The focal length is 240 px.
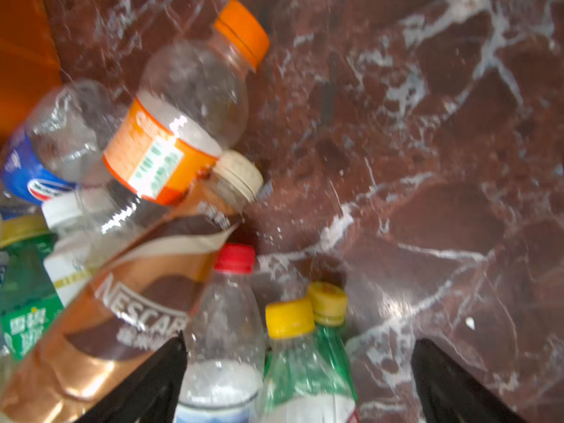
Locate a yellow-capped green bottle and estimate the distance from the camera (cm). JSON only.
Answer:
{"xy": [296, 362], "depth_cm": 14.7}

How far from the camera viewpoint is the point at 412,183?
0.162 m

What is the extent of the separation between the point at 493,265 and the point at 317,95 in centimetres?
16.6

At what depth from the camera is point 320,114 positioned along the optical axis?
17.0cm

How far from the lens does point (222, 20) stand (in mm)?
133

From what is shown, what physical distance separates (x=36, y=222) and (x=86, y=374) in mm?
143

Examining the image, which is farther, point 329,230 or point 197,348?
point 329,230

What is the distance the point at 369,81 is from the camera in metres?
0.160

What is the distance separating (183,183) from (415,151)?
6.08 inches

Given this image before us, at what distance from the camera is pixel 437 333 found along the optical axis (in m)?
0.170

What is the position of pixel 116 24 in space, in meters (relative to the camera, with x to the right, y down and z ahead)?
(-0.130, -0.139, 0.198)

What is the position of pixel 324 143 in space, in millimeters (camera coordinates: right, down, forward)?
(31, -46, 172)

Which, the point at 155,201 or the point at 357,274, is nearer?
the point at 155,201

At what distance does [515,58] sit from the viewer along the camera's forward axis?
5.47 inches

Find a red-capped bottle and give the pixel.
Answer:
[223,330]

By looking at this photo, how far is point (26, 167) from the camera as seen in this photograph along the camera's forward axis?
0.174m

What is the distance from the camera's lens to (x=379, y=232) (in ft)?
0.561

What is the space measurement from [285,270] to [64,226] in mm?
155
